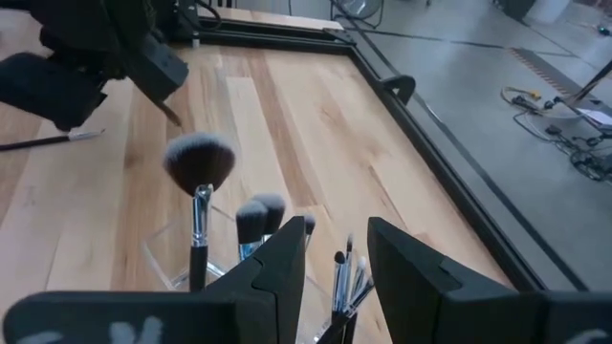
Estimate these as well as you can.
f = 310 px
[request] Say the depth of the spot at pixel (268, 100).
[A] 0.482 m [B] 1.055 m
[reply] A
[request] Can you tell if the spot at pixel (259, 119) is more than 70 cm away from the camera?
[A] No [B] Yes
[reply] A
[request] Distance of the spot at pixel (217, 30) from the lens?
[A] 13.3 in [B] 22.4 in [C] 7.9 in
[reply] B
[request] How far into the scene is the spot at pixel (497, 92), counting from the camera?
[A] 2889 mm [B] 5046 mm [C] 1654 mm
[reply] A
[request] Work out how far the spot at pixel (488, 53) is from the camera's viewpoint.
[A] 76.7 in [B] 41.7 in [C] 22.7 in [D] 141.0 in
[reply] D
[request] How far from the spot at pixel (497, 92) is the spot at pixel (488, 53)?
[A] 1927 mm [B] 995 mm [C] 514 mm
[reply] B
